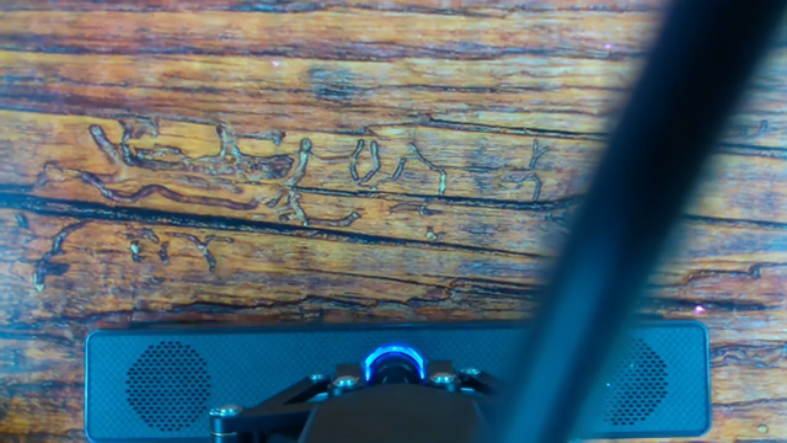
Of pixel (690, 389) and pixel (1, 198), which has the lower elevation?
Pixel (1, 198).

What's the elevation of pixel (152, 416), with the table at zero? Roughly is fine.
About 60 mm.

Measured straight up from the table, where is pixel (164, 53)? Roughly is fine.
About 0 mm.

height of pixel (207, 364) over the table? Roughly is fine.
About 60 mm.

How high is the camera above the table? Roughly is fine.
About 332 mm.

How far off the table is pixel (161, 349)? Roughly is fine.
About 58 mm.

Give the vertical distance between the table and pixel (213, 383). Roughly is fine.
About 61 mm.

